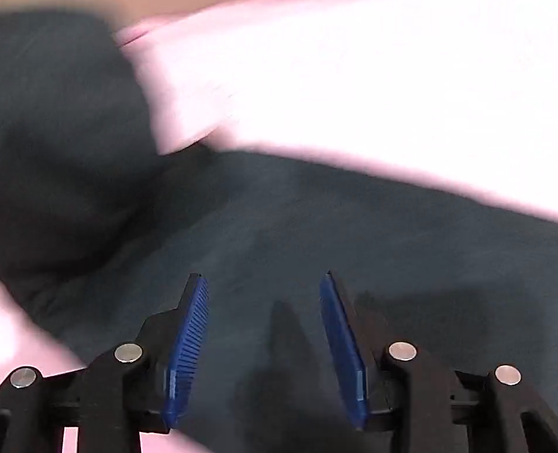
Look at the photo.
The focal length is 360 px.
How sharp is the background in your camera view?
Blurry and out of focus.
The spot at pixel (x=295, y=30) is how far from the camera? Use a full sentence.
In this image, the depth of the spot at pixel (x=295, y=30) is roughly 0.403 meters.
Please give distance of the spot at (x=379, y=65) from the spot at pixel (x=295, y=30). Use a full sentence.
In the real scene, the spot at (x=379, y=65) and the spot at pixel (x=295, y=30) are separated by 0.150 meters, point to point.
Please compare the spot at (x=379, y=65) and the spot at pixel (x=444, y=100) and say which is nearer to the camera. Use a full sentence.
Comparing how far the spot at (x=379, y=65) and the spot at pixel (x=444, y=100) are from the camera, the nearer is the spot at pixel (x=444, y=100).
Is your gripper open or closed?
It is open.
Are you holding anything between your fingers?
No, there is nothing gripped between my fingers.
